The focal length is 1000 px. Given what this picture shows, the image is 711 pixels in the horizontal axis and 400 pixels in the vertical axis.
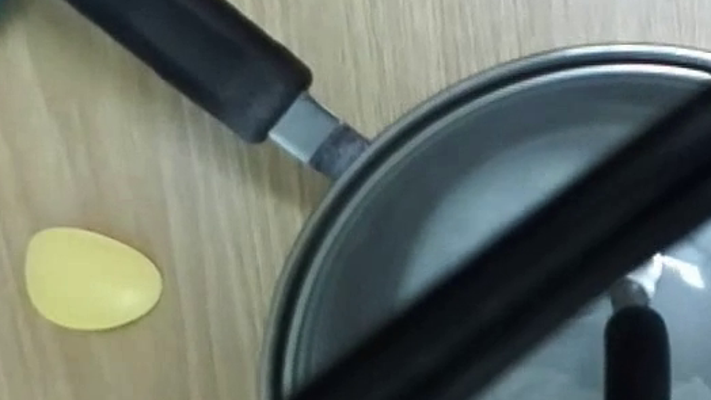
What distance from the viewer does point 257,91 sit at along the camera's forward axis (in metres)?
0.236

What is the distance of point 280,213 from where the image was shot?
347 millimetres

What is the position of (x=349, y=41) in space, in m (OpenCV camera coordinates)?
(-0.001, -0.052, 0.338)

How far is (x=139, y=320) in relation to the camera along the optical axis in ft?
1.179

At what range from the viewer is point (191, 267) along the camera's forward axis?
35.4 centimetres

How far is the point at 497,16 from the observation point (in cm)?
32.8

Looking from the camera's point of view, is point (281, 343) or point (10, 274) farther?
point (10, 274)

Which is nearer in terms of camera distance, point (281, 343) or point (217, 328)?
point (281, 343)

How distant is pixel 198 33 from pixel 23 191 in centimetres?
16.0

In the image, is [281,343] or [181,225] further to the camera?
[181,225]

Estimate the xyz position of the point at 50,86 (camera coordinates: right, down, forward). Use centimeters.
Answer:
(-10.4, -3.8, 36.0)

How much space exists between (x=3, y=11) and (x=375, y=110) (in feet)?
0.433

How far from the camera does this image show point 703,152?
0.244ft

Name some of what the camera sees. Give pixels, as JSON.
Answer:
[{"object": "dark bar", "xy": [519, 282]}]

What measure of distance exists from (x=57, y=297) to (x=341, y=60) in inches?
5.11

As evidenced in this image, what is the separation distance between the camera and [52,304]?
0.359 meters

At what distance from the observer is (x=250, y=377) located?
0.353 m

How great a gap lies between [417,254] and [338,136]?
84mm
